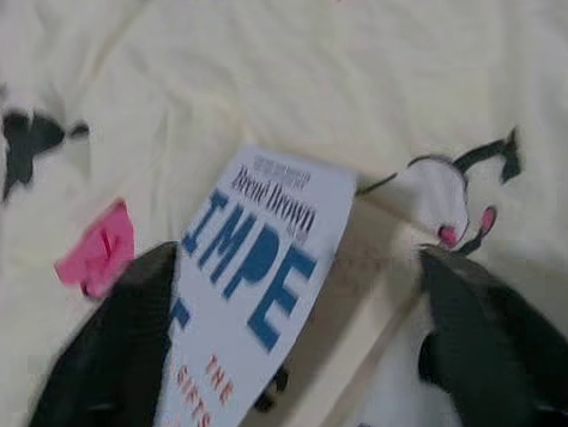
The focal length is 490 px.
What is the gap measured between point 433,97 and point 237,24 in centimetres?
17.2

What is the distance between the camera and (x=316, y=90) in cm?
23.3

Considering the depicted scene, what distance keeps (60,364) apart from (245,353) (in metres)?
0.10

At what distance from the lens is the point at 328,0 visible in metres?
0.25

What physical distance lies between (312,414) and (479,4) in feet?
0.52

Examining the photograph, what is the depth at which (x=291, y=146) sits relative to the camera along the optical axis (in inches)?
8.97

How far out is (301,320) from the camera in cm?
15.6

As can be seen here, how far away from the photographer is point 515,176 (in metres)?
0.15

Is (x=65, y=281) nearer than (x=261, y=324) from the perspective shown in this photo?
No

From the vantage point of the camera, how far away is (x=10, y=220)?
372mm

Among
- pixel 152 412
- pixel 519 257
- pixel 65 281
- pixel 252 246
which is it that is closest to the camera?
pixel 152 412

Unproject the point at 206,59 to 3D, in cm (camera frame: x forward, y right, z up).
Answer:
(31.9, -5.1, 10.3)

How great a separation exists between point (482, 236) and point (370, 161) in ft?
0.18

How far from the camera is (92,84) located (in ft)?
1.35

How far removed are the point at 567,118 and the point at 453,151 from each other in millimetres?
34

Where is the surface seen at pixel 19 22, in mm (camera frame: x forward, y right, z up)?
(550, -313, 226)

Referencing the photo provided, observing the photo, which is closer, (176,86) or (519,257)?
(519,257)

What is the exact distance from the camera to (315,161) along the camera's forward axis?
21.2 centimetres

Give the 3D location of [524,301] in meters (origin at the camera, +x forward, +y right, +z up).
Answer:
(0.087, 0.042, -0.015)

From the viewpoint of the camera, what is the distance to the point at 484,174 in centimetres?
15.7

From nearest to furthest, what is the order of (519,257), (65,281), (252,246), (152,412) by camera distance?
(152,412) → (519,257) → (252,246) → (65,281)

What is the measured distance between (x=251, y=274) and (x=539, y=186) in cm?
10.1

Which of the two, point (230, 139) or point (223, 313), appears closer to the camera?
point (223, 313)
